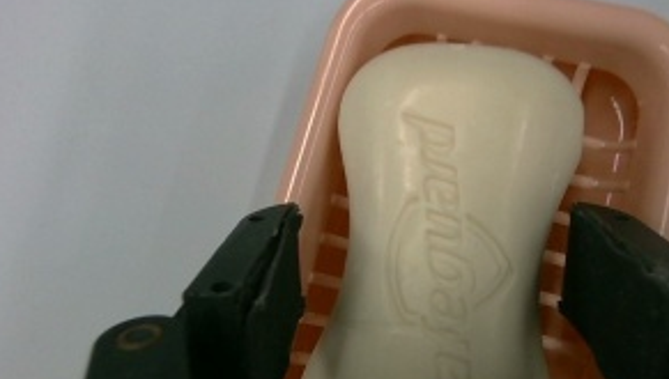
The pink soap dish at pixel (x=667, y=76): more than 4.4 cm from the lens or not?
Options: No | Yes
Answer: Yes
am i right that the spot at pixel (x=63, y=26) is further from camera than the spot at pixel (x=382, y=242)
Options: No | Yes
Answer: Yes
If I'm looking through this camera, how far away is the spot at pixel (x=380, y=306)?
Options: 12.1 cm | 17.3 cm | 8.5 cm | 5.9 cm
Answer: 8.5 cm
I'd like the distance from the camera to the spot at pixel (x=309, y=47).
Options: 15.5 cm | 22.7 cm
Answer: 15.5 cm
What's the distance to the spot at pixel (x=628, y=138) from the camera position?
Options: 11.1 cm | 15.8 cm | 32.1 cm | 22.5 cm
Answer: 11.1 cm
How far does the spot at pixel (x=405, y=311) lie from the point of view of this shot?
Options: 4.4 cm | 2.3 cm | 8.3 cm
Answer: 8.3 cm
I want to know how far the spot at pixel (x=63, y=26) is from the pink soap dish at pixel (x=667, y=76).
Options: 34.0 cm | 63.3 cm | 18.3 cm
Answer: 18.3 cm
Estimate the camera's range to the spot at pixel (x=614, y=184).
Options: 3.1 cm | 9.9 cm | 6.7 cm | 4.5 cm
Answer: 9.9 cm
